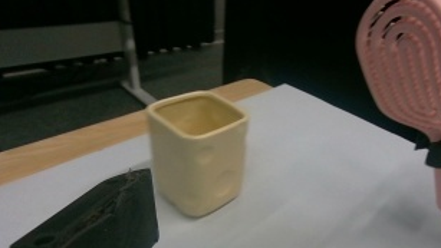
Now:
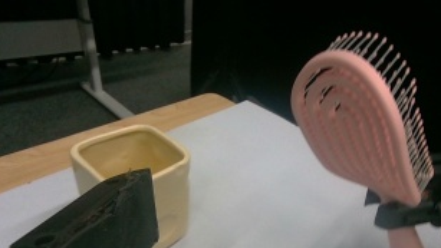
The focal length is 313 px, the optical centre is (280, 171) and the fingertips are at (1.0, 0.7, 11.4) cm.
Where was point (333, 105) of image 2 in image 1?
[396, 37]
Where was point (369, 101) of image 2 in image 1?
[433, 22]
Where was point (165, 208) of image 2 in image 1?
[225, 164]
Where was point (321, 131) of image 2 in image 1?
[381, 67]
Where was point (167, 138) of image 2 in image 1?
[226, 101]
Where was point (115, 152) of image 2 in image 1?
[181, 115]
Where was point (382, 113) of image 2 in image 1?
out of view
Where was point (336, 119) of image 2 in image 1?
[398, 52]
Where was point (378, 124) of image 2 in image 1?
[440, 45]
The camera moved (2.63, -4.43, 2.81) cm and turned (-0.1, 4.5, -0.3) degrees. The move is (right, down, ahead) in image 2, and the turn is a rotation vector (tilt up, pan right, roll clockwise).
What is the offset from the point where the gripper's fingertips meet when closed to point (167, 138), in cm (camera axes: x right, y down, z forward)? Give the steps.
In image 1: (226, 101)
Lens distortion: small
With the camera's turn undone = (226, 101) rotated by (0.1, -4.5, 0.3) degrees = (201, 99)
Shift in y = 99 − 138 = -39 px
Pixels from centre = 99 − 171 = -72 px
Depth = (focal length × move down − pixels from centre × move ahead) ÷ shift = (313 × (-4.43) − (-72) × 2.81) ÷ (-39) = (-1386.59 − (-202.32)) ÷ (-39) = -1184.27 ÷ (-39) = 30.4 cm
Right of the camera = (x − centre x) × depth ÷ focal length = (167 − 280) × 30.4 ÷ 313 = -11.0 cm
Down from the camera = (y − centre y) × depth ÷ focal length = (138 − 171) × 30.4 ÷ 313 = -3.2 cm
Offset = (right, down, depth) − fingertips = (-11.0, -3.2, 30.4) − (1.0, 0.7, 11.4) = (-12.0, -3.9, 19.0) cm
Between the fingers? no
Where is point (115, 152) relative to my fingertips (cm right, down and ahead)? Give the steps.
In image 1: (181, 115)
Lens distortion: small
With the camera's turn undone = (181, 115) rotated by (0.1, -4.5, 0.3) degrees = (153, 112)
Shift in y = 112 − 152 = -40 px
Pixels from centre = 112 − 171 = -59 px
Depth = (focal length × move down − pixels from centre × move ahead) ÷ shift = (313 × (-4.43) − (-59) × 2.81) ÷ (-40) = (-1386.59 − (-165.79)) ÷ (-40) = -1220.8 ÷ (-40) = 30.5 cm
Right of the camera = (x − centre x) × depth ÷ focal length = (115 − 280) × 30.5 ÷ 313 = -16.1 cm
Down from the camera = (y − centre y) × depth ÷ focal length = (152 − 171) × 30.5 ÷ 313 = -1.9 cm
Offset = (right, down, depth) − fingertips = (-16.1, -1.9, 30.5) − (1.0, 0.7, 11.4) = (-17.1, -2.6, 19.1) cm
Between the fingers? no
